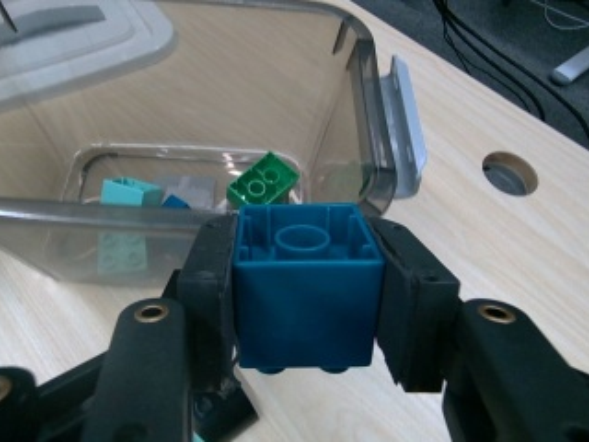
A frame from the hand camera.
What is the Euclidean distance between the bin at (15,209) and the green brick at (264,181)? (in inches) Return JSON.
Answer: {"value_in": 7.1}
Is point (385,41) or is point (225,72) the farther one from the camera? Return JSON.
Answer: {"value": "point (385,41)"}
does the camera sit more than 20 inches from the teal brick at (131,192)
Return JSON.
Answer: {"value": false}
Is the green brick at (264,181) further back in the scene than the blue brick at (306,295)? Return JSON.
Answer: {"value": true}
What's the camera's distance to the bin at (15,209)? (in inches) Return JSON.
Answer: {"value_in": 6.1}
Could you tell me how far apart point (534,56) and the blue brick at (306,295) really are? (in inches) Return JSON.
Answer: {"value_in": 73.8}
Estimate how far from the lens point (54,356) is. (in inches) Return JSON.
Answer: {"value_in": 9.7}
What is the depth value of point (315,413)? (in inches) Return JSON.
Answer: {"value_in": 9.9}
